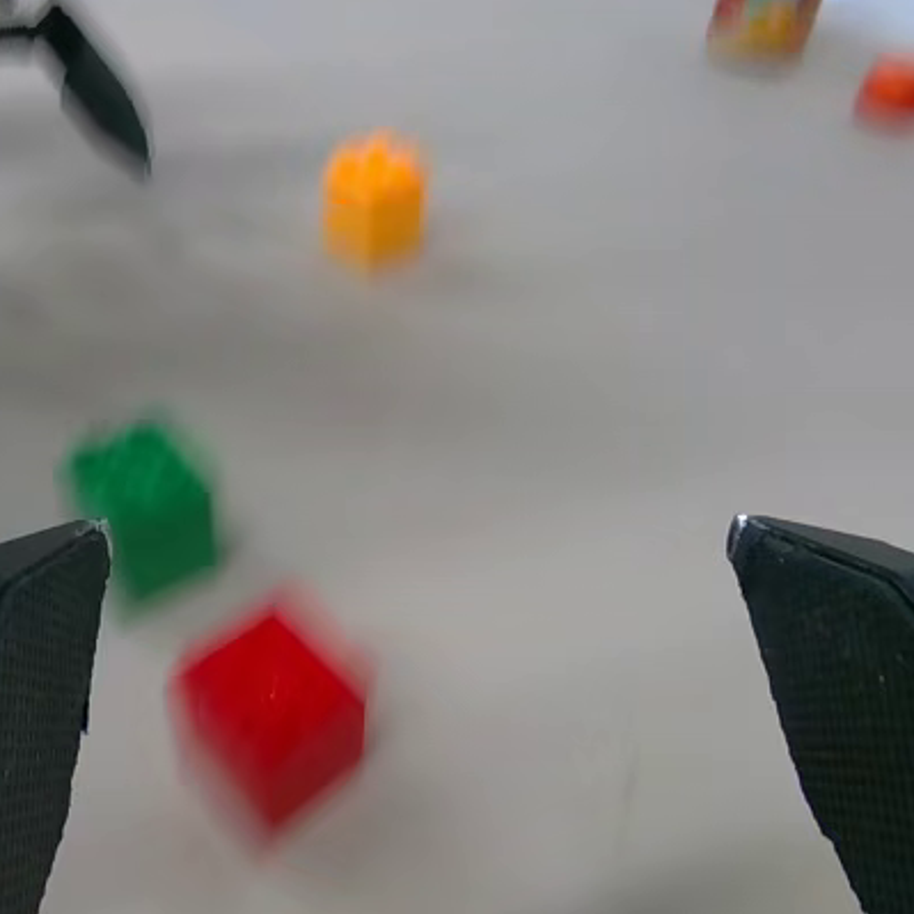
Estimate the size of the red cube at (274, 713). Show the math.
Physical size ≈ 4.1 cm
Edges: (215, 637), (333, 789)
Size in the image = √((333 − 215)² + (789 − 637)²) = 192 px
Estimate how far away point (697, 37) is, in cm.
61.4
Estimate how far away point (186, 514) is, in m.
0.222
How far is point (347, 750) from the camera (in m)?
0.186
